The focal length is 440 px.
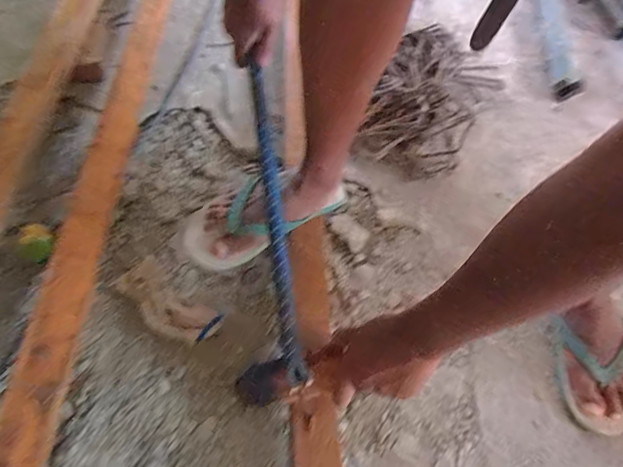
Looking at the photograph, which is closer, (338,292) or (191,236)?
(191,236)

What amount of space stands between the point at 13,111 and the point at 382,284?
66.1 centimetres

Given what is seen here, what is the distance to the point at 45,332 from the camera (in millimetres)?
502

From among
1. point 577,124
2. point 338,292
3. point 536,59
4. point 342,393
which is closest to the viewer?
point 342,393

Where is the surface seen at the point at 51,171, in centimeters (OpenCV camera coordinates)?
(-45.4, -10.8, 74.4)

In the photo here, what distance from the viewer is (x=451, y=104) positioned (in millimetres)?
865

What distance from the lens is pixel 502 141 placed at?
36.15 inches

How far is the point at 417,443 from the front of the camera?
1.901 feet

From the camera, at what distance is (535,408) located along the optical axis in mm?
619

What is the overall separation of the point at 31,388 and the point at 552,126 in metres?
1.046

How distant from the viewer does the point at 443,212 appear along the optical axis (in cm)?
79.9

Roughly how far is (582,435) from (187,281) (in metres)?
0.601

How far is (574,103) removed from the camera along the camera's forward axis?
1.019 m

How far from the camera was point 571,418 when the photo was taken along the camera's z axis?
0.613 meters

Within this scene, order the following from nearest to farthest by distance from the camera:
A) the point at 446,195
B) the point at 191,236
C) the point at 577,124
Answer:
the point at 191,236 → the point at 446,195 → the point at 577,124

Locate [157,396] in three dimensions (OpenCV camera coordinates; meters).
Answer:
(-0.207, 0.220, 0.580)

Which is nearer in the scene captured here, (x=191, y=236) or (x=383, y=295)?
(x=191, y=236)

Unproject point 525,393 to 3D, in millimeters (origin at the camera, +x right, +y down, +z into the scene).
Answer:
(302, 226, 629)

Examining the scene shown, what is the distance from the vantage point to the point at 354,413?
1.963 ft

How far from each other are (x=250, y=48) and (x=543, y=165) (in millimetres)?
632

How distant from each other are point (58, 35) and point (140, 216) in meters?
0.388

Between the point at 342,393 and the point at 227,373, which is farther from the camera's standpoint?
the point at 227,373

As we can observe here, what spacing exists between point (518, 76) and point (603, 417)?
807 millimetres
